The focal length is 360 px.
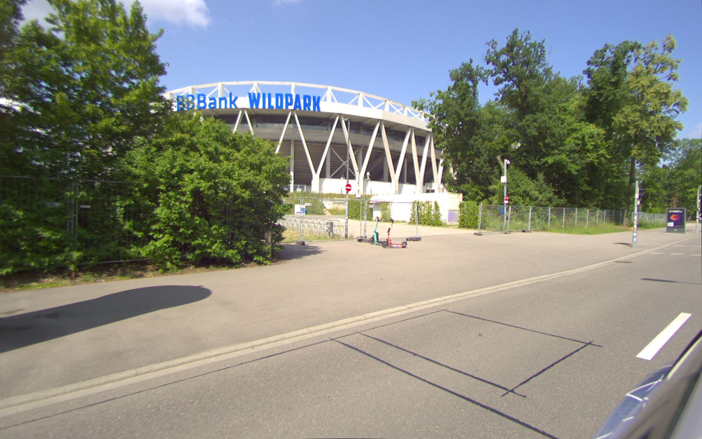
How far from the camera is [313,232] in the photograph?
2236 cm

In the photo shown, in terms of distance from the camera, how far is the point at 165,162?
28.2ft

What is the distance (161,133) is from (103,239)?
2.82 meters

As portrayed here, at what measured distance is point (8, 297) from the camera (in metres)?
6.25

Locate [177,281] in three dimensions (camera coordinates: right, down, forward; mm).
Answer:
(-3574, 1346, 7682)

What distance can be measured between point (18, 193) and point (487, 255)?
44.8 ft

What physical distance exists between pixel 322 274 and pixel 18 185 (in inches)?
256

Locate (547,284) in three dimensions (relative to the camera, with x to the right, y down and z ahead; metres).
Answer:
(4.66, 1.53, 8.41)

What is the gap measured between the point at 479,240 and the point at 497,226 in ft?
37.4

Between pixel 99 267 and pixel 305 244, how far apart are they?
28.0 feet

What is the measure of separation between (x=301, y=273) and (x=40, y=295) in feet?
16.4

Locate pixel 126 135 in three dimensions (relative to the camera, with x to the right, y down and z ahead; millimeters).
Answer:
(-6382, -2238, 10542)

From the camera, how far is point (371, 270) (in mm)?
9452

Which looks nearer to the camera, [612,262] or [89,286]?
[89,286]

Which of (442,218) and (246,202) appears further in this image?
(442,218)

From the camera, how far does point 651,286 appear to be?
811 cm

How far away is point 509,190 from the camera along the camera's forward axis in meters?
33.4

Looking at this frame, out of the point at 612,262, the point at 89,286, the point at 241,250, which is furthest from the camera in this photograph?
the point at 612,262

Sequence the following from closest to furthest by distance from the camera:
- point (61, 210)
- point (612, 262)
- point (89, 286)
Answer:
1. point (89, 286)
2. point (61, 210)
3. point (612, 262)

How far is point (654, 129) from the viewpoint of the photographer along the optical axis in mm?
35894

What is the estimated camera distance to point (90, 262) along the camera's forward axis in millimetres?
7705

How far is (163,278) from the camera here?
8.00 m

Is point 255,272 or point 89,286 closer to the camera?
point 89,286
